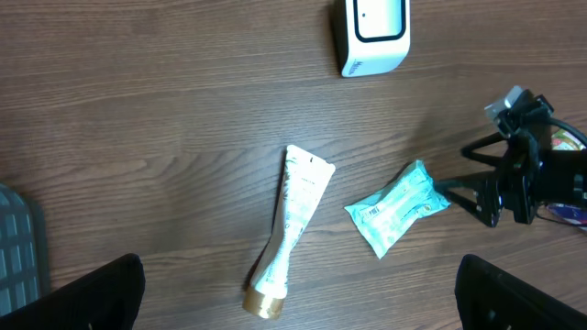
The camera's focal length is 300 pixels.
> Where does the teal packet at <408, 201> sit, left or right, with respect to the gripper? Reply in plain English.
The lateral correction needed for the teal packet at <408, 201> is to the right.
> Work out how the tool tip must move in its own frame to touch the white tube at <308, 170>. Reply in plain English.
In the end effector's frame, the offset from the fingertips to the white tube at <308, 170> is 0.018m right, 0.107m down and 0.281m forward.
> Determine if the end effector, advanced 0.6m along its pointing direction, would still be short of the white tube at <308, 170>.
No.
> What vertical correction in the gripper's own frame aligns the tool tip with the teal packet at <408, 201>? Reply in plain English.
For the arm to point straight at the teal packet at <408, 201>, its up/down shift in gripper coordinates is 0.159m down.
